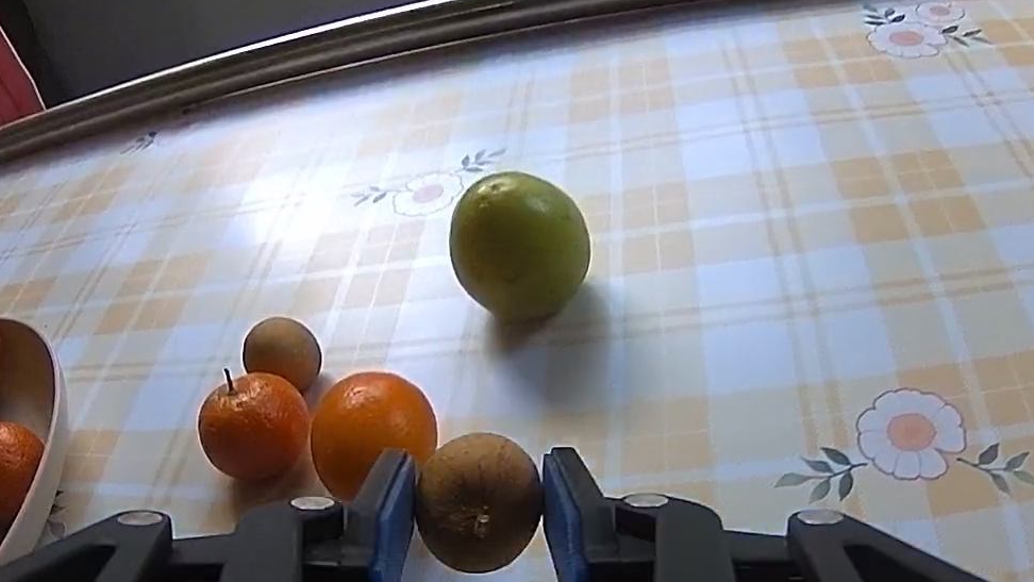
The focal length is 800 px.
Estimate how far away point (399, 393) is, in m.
0.216
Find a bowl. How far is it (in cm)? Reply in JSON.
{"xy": [31, 377], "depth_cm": 29.6}
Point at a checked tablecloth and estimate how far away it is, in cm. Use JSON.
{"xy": [851, 229], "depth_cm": 25.1}
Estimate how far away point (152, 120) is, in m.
0.511
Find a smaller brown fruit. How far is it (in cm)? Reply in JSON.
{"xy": [282, 352], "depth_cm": 25.9}
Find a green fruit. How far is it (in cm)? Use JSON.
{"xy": [521, 245], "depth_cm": 24.2}
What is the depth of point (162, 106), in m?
0.508
